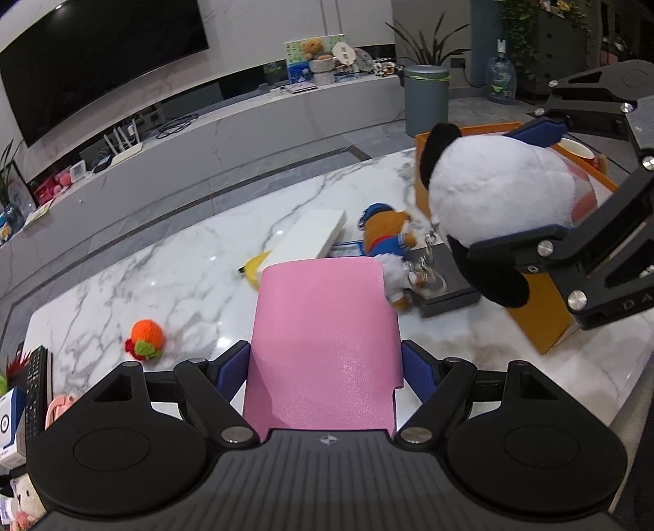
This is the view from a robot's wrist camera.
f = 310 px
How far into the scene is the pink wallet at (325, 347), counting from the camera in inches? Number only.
5.0
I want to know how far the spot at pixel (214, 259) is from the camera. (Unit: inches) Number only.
16.4
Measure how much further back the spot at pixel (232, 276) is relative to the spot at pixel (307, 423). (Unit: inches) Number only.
10.9
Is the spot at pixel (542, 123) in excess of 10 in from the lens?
No
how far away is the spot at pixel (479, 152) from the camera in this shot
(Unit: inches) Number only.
4.9
